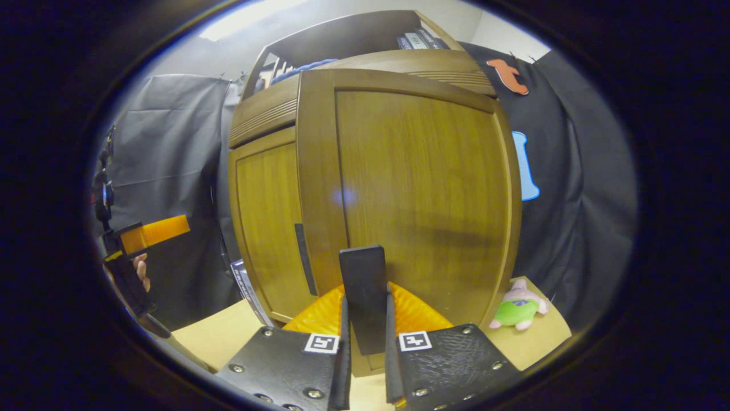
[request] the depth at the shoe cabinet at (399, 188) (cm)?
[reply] 15.6 cm
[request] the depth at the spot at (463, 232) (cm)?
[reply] 16.9 cm
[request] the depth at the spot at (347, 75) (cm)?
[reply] 13.7 cm
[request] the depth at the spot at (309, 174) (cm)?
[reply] 14.3 cm
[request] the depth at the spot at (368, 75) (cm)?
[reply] 13.9 cm
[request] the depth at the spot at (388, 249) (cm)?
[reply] 15.9 cm
